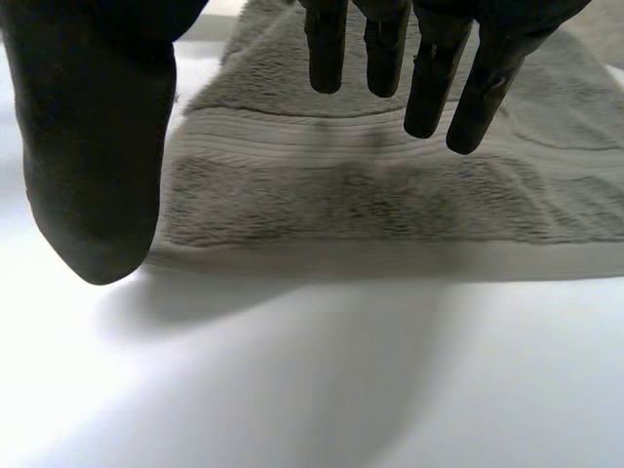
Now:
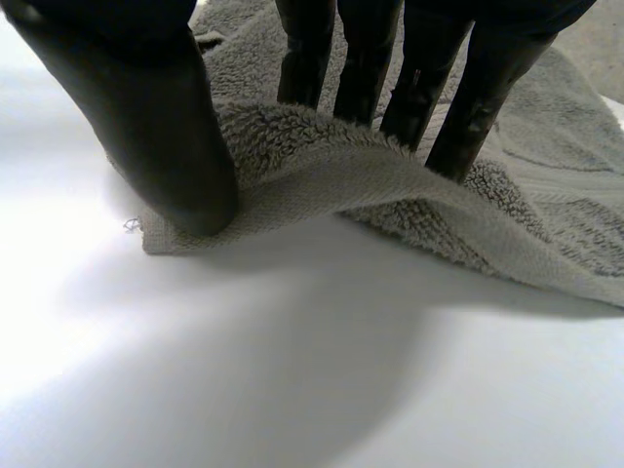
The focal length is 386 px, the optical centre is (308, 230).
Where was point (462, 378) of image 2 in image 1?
[489, 344]
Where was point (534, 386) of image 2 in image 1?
[555, 349]
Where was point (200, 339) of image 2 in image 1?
[258, 320]
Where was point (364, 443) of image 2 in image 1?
[406, 401]
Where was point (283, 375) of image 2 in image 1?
[332, 348]
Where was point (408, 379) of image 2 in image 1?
[440, 347]
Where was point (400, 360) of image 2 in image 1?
[432, 331]
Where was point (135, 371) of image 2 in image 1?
[207, 349]
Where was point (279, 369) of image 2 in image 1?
[328, 342]
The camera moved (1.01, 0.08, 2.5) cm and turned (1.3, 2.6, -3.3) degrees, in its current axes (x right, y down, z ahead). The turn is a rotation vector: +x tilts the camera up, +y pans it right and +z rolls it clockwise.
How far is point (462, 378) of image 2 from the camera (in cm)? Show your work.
Match in image 1: (489, 344)
Lens distortion: small
Corrected for the turn = (489, 344) rotated by (-1.3, -2.6, 3.3) degrees = (462, 361)
Disparity in y = 361 - 378 = -17 px
Pixels from centre = 361 - 230 = 131 px
Depth = (focal length · move down - pixels from centre · move ahead) / disparity = (386 · 0.08 - 131 · 2.5) / (-17) = (30.88 - 327.5) / (-17) = -296.62 / (-17) = 17.4 cm
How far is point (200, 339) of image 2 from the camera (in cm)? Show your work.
Match in image 1: (258, 320)
Lens distortion: small
Corrected for the turn = (258, 320) rotated by (-1.3, -2.6, 3.3) degrees = (234, 326)
Disparity in x = 234 - 200 = 34 px
Pixels from centre = 234 - 308 = -74 px
Depth = (focal length · move right - pixels from centre · move ahead) / disparity = (386 · 1.01 - (-74) · 2.5) / 34 = (389.86 - (-185)) / 34 = 574.86 / 34 = 16.9 cm
